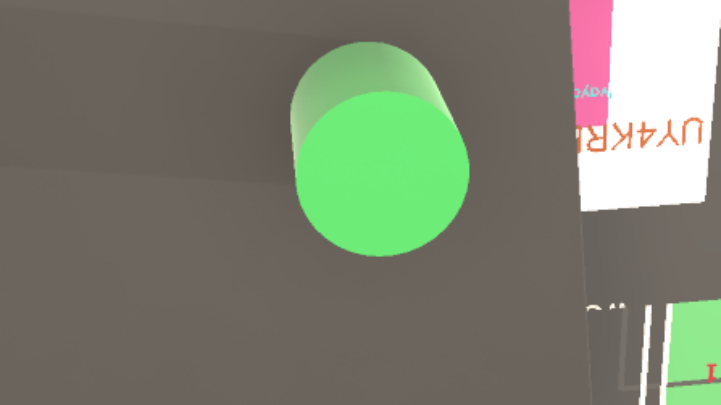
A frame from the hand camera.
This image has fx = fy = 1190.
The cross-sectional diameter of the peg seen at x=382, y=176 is 3.5 centimetres.
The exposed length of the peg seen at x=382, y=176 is 3.9 centimetres.
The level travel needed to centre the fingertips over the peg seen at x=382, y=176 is 3.6 centimetres.
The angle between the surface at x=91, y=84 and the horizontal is 0 degrees.
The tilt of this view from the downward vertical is 22 degrees.
